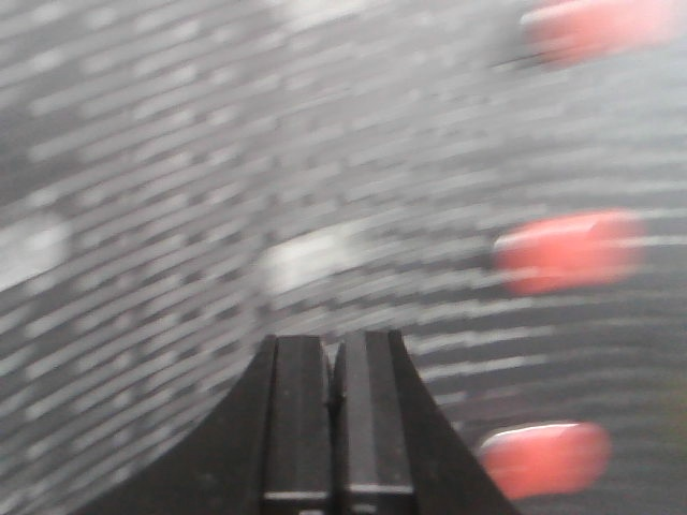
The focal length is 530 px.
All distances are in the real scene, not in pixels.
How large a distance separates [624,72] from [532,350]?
0.138 m

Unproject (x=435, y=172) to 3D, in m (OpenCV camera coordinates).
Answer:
(0.048, -0.029, 0.247)

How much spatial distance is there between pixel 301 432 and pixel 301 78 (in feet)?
0.595

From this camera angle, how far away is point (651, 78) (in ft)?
0.793

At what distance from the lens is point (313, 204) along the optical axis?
245 mm

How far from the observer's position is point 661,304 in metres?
0.269

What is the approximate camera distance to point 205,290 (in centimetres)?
24.8

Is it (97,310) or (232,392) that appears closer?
(232,392)

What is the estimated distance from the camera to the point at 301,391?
0.090 meters

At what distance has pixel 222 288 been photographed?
249mm

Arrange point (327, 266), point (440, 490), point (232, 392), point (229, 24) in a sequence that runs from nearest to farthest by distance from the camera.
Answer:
point (440, 490) < point (232, 392) < point (229, 24) < point (327, 266)

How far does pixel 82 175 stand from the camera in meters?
0.227

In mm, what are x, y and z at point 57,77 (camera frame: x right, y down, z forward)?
(-112, -64, 217)

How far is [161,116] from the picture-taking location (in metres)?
0.228

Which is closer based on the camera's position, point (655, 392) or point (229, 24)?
point (229, 24)

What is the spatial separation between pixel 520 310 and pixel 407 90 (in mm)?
121

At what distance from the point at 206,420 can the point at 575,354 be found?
0.238 m

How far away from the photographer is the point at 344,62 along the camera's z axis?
23.3 cm

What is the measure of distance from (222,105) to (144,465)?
7.05 inches

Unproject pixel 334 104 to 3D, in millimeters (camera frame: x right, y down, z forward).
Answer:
(1, -58, 237)

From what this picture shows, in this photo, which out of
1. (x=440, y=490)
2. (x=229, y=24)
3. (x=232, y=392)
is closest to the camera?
(x=440, y=490)

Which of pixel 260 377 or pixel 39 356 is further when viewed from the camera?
pixel 39 356

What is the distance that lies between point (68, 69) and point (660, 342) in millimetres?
307
